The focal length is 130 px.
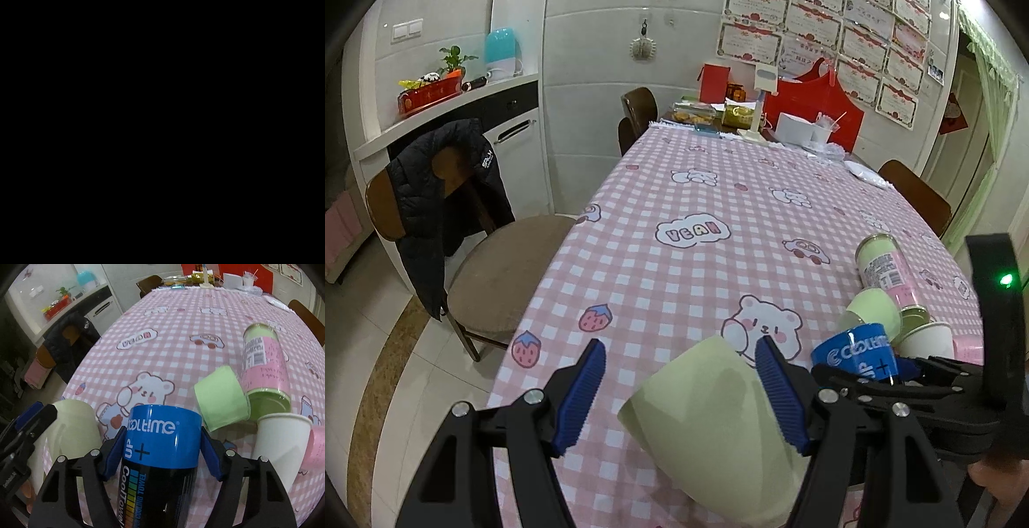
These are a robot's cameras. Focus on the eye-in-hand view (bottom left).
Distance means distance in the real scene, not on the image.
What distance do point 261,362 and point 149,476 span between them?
141 millimetres

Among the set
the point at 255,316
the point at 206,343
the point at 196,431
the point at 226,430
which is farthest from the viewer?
the point at 255,316

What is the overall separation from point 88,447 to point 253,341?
233 mm

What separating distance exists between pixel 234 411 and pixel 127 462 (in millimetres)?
95

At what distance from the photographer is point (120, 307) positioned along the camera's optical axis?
43.76 inches

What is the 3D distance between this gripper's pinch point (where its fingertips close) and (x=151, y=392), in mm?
68

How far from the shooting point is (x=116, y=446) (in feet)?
0.27

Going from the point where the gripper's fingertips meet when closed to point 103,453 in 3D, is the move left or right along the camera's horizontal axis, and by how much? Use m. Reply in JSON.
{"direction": "left", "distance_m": 0.042}

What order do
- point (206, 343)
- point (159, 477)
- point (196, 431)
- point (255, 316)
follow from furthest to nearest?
point (255, 316)
point (206, 343)
point (196, 431)
point (159, 477)

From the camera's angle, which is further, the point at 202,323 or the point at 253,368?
the point at 202,323

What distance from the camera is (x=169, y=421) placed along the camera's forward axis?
0.08m

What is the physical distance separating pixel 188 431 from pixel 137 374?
0.14 m

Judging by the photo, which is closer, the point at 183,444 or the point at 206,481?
the point at 183,444

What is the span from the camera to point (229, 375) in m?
0.10

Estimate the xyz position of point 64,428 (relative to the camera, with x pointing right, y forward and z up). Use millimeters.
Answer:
(-102, 100, -34)

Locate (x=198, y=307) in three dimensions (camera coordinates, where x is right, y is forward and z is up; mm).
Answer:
(107, 293, 264)

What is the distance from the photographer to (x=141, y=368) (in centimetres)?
20.7

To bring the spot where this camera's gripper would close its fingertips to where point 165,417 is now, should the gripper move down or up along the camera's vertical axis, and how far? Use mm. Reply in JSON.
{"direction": "up", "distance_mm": 22}

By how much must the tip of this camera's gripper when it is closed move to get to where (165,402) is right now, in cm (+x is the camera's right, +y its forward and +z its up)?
(0.3, 3.8, 2.8)

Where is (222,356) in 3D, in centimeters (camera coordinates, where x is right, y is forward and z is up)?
(10.1, 18.4, 6.6)

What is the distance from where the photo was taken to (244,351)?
5.29 inches

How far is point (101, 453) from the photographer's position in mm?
71

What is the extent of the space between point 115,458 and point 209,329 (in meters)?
0.28

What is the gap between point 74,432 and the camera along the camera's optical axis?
0.10 meters

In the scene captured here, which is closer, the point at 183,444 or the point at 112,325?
the point at 183,444

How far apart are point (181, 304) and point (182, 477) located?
436 millimetres

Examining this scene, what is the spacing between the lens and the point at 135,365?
0.21 metres
